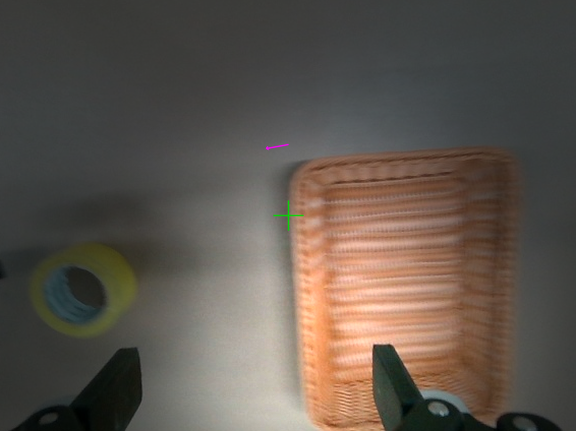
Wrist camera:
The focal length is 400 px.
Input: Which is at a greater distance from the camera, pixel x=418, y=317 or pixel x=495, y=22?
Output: pixel x=418, y=317
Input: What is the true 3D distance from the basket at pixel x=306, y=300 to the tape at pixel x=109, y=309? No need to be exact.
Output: Around 23 cm, point to point.
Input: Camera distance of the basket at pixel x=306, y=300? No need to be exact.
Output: 46 cm or so.
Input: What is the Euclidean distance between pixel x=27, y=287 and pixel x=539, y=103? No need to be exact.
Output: Straight line: 69 cm.
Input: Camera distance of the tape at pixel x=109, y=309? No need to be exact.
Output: That's 46 cm.
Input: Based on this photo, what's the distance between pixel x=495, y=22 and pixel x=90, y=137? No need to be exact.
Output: Roughly 50 cm.
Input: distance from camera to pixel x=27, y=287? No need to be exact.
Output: Its depth is about 52 cm.
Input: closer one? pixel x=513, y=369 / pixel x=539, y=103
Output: It looks like pixel x=539, y=103 is nearer.
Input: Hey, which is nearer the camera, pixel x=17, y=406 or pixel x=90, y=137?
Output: Should be pixel x=90, y=137.
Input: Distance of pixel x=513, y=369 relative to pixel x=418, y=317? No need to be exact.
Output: They're about 15 cm apart.
